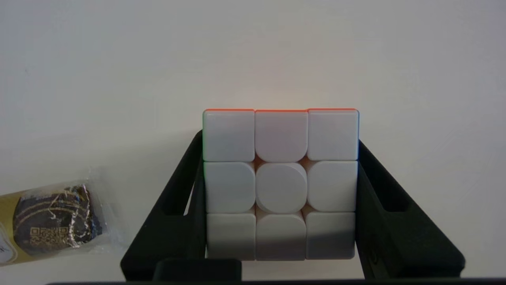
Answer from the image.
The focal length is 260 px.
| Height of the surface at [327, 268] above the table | 0 centimetres. |
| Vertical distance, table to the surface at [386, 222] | 10 centimetres. |
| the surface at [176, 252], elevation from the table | 11 centimetres. |
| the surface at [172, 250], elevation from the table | 11 centimetres. |
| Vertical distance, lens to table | 18 centimetres. |
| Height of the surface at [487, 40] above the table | 0 centimetres. |
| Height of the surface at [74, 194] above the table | 2 centimetres. |
